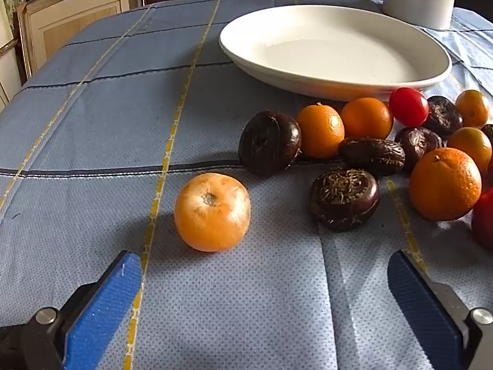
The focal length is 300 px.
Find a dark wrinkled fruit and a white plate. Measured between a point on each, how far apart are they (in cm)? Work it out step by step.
Dark wrinkled fruit: at (345, 197), depth ≈ 15.9 cm
White plate: at (326, 52), depth ≈ 33.1 cm
Gap across the image ≈ 15.7 cm
Depth gap = 33.1 - 15.9 = 17.2 cm
Distance = √(gap across the image² + depth gap²) = √(15.7² + 17.2²) = 23.3 cm
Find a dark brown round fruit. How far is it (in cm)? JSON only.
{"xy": [383, 158], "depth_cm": 17.2}
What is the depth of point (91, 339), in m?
0.066
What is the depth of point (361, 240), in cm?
16.4
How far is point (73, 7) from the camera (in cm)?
94.3
